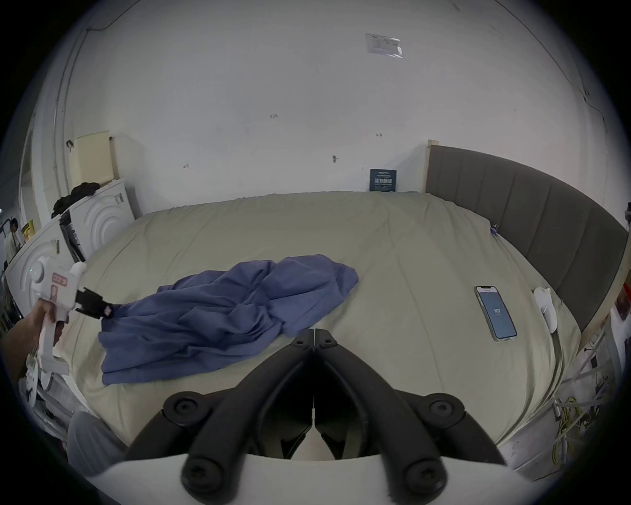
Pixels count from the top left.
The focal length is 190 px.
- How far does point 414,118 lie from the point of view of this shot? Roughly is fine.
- About 0.85 m.
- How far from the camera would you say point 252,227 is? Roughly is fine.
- About 0.63 m.
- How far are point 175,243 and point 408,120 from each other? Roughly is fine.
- About 1.36 m.
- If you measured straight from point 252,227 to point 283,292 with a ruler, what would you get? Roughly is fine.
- About 0.40 m.
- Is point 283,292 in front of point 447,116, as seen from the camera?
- Yes.
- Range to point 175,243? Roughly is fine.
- About 0.56 m.
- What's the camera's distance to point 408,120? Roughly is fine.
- About 0.87 m.
